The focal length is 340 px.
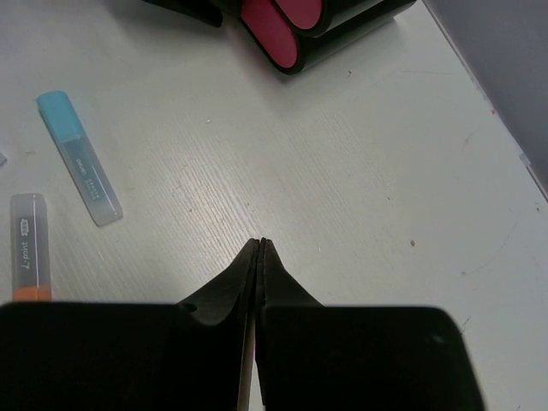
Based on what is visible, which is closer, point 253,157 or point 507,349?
point 253,157

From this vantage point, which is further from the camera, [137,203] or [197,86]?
[197,86]

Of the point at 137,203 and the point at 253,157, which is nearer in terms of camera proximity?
the point at 137,203

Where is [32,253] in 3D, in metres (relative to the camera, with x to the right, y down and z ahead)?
(-0.184, 0.033, 0.252)

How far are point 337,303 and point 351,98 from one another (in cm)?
22.7

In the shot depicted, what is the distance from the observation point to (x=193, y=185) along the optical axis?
31.0 cm

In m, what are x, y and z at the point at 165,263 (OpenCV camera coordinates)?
(-0.094, 0.046, 0.290)

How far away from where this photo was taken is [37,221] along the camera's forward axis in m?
0.26

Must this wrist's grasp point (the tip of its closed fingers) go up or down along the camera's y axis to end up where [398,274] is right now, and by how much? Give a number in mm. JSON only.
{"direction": "down", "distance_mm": 51}

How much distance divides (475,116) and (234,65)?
12.43 inches

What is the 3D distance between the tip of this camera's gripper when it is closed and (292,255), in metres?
0.18

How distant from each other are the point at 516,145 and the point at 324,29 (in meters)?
0.33

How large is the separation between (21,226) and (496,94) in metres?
0.56

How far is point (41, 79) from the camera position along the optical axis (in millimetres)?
291

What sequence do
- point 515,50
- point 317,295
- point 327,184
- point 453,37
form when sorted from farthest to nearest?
point 453,37, point 515,50, point 327,184, point 317,295

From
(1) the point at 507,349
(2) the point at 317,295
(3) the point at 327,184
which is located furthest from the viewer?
(1) the point at 507,349

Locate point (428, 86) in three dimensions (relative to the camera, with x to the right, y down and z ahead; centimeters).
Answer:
(19.4, -15.5, 41.8)

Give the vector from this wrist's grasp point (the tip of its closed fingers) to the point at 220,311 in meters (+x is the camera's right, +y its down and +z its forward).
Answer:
(-0.005, 0.005, -0.076)

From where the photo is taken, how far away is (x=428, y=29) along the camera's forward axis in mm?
437

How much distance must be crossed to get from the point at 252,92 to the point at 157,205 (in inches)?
5.90

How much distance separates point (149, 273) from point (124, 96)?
0.539 feet

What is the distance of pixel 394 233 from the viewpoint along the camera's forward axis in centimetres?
36.1

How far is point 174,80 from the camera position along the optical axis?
0.33 metres

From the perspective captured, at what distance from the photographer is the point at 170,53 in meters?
0.33

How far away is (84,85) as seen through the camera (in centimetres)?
30.0

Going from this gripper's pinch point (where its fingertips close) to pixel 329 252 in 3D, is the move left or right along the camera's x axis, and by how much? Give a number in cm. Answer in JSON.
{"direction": "right", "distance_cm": 6.1}

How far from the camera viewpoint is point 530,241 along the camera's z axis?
1.361 feet
